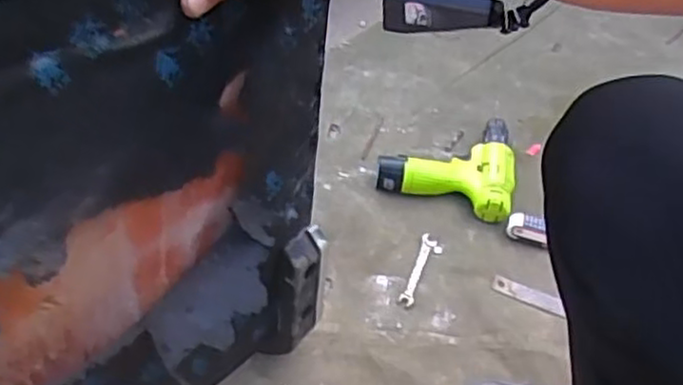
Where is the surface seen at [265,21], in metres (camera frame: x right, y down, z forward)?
(-0.052, -0.118, 0.491)

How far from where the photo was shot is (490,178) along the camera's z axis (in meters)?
0.93

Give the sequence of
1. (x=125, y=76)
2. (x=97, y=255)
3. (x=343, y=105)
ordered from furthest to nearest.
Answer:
(x=343, y=105) > (x=97, y=255) > (x=125, y=76)

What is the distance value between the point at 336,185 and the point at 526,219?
0.25 metres

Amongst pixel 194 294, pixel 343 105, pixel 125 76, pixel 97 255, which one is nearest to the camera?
pixel 125 76

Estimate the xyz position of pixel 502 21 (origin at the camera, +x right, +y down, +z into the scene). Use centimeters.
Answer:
(9.5, -10.1, 41.9)

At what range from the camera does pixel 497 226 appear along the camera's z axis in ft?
3.09

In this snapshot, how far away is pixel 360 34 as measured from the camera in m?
1.17

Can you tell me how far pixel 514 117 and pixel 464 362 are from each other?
1.383ft

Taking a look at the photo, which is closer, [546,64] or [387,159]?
[387,159]

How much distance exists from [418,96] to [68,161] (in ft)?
2.41

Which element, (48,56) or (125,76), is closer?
(48,56)

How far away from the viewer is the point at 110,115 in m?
0.43

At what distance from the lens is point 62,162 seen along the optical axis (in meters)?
0.42

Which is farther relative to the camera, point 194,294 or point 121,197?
point 194,294

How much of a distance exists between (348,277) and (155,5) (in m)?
0.53

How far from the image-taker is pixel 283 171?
0.60 meters

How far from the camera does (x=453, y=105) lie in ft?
3.55

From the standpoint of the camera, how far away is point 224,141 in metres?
0.51

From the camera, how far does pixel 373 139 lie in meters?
1.01

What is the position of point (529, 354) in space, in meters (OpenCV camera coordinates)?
(0.217, 0.187, 0.819)

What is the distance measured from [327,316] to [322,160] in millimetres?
258

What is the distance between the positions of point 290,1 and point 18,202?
0.738 ft
